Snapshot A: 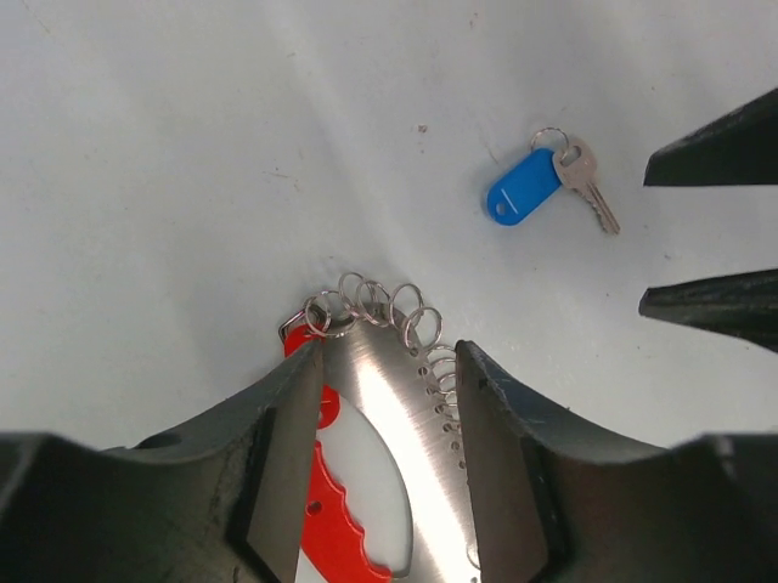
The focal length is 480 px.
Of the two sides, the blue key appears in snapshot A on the right.
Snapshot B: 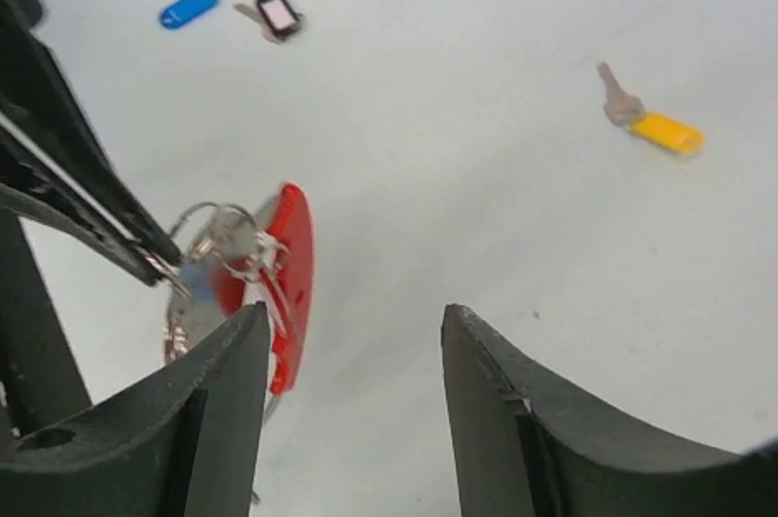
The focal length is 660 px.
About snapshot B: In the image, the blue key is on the left.
